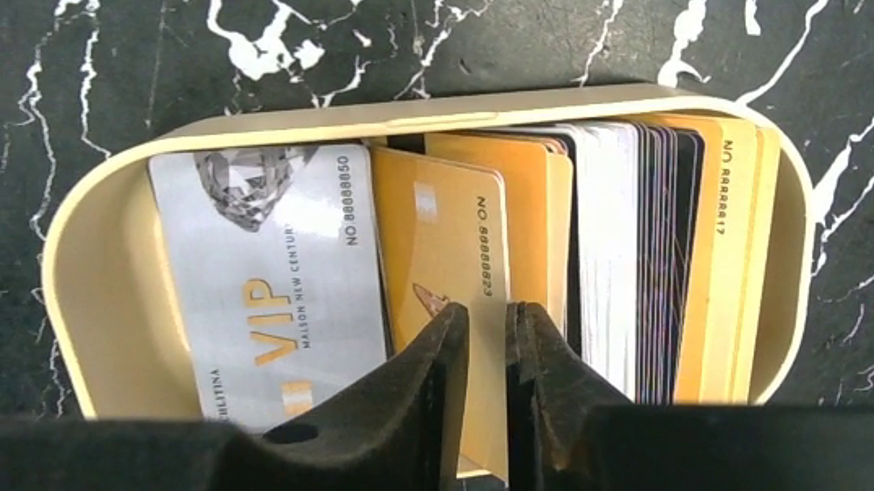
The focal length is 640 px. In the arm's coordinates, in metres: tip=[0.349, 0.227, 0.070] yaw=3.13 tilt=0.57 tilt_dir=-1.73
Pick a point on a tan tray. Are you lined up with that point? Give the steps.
Tan tray: pixel (109, 298)
Spot straight below the gripper: (486, 312)
Offset right in the picture: about -0.098 m
Offset up in the picture: about -0.006 m (measured in the arm's xy plane; from this camera angle, the point appears above the landing spot)
Picture right, in the arm's axes = (cos(yaw), sin(yaw)) = (cos(3.13), sin(3.13)) = (-1.000, 0.012)
Picture up, in the arm's axes = (-sin(yaw), cos(yaw)) = (-0.012, -1.000)
Move = offset right * picture right + offset up * picture up = -0.098 * (-1.000, 0.012) + (-0.006) * (-0.012, -1.000) = (0.098, 0.005) m
New position = tip + move = (0.349, 0.227) + (0.098, 0.005) = (0.447, 0.232) m
Distance to move = sqrt(0.098^2 + 0.005^2) = 0.098 m
Lined up (within 0.02 m)? 0.098 >= 0.02, so no
